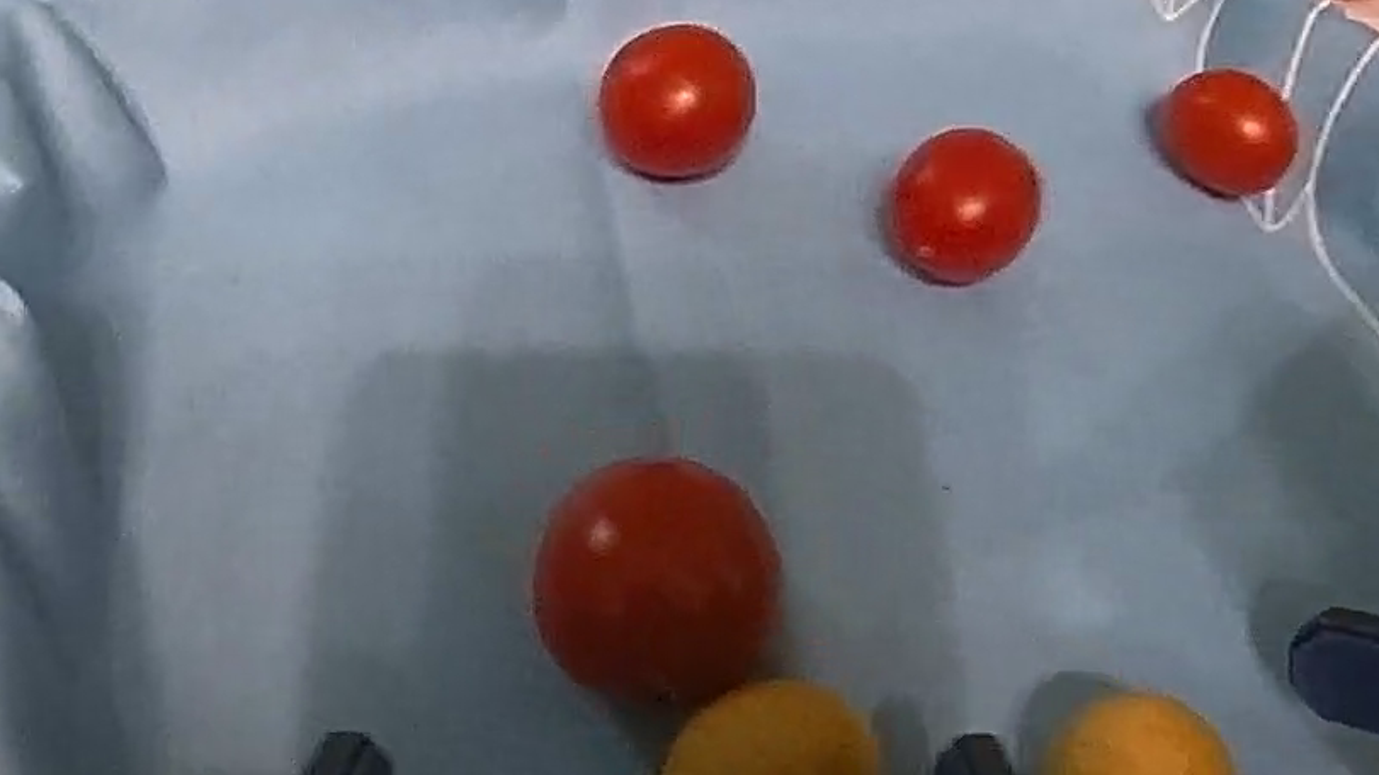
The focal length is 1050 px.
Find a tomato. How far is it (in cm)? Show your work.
Pixel: (653, 563)
Edge pixels: (533, 582), (779, 582)
Apparent span = 779 - 533 = 246 px
True span ~ 2.9 cm
Depth = focal length * true span / apparent span = 1050 * 2.9 / 246 = 12.4 cm
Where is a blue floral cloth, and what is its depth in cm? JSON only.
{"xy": [19, 332], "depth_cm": 11.9}
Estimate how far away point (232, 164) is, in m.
0.170
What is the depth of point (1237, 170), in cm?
18.8
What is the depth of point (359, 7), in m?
0.174
